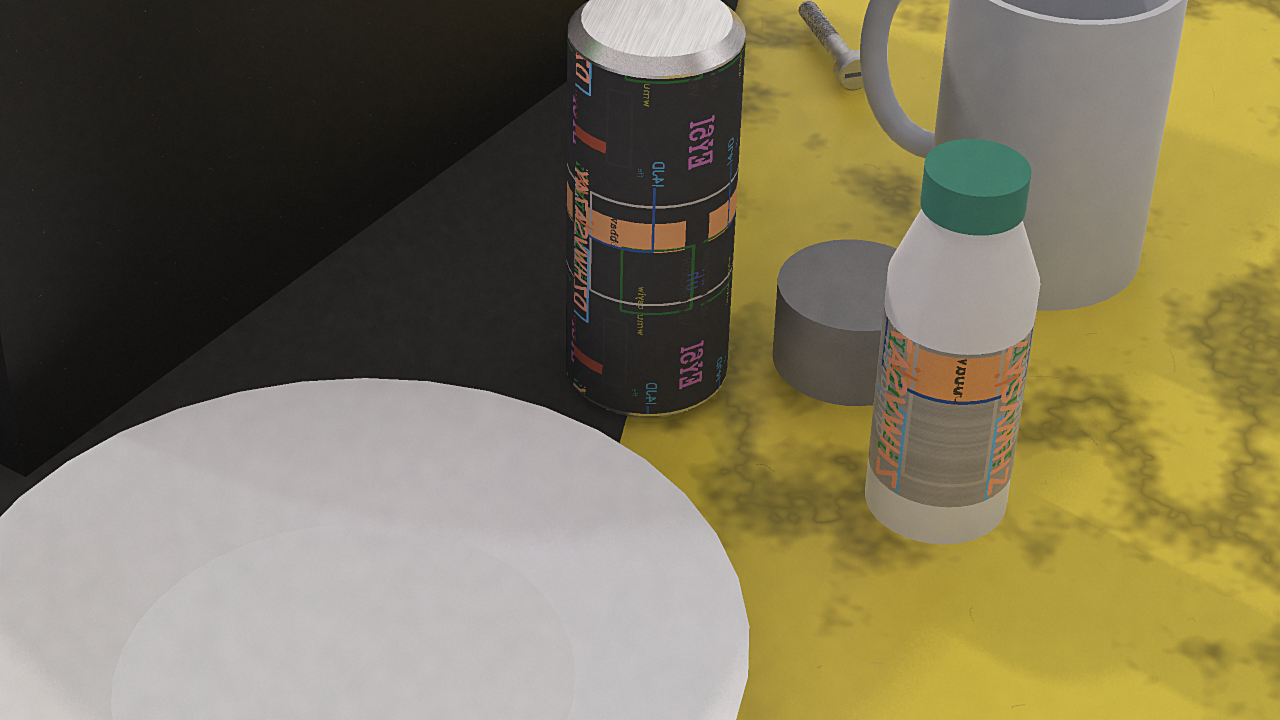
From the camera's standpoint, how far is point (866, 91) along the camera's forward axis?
33.78 inches

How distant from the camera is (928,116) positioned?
3.036 feet

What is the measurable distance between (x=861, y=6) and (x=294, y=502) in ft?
1.264

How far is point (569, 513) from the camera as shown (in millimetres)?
714

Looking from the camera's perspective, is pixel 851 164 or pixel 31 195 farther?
pixel 851 164

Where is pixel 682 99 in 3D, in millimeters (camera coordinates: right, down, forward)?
(12, -76, 694)

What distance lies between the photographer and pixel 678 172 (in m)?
0.709

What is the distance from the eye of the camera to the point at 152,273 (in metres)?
0.758

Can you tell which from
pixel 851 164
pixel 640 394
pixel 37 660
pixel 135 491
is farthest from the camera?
pixel 851 164

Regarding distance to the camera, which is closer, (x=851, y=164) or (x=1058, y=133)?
(x=1058, y=133)

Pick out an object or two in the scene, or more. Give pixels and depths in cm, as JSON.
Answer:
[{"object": "can", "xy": [651, 200], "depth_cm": 71.4}, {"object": "cylinder", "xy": [832, 319], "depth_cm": 76.6}]

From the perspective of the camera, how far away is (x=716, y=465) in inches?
29.72

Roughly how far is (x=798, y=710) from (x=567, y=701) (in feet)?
0.214

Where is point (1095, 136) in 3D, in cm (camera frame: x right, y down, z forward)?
(15.0, -7.3, 78.3)

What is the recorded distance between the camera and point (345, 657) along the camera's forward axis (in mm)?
675

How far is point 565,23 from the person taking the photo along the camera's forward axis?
920 mm

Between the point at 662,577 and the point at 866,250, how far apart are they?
164mm

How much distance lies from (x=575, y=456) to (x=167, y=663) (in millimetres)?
137
